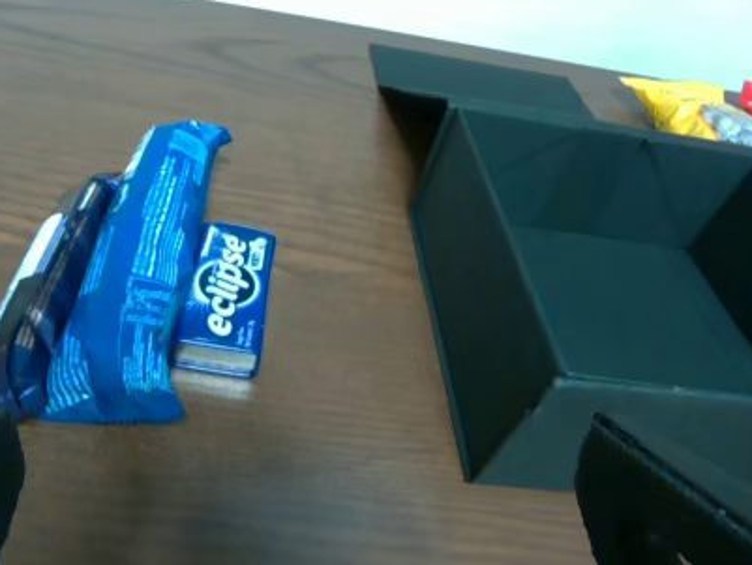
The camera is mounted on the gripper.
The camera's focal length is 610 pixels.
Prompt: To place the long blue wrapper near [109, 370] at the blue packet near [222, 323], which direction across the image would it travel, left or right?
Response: right

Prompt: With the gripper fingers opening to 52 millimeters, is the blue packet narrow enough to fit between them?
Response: Yes

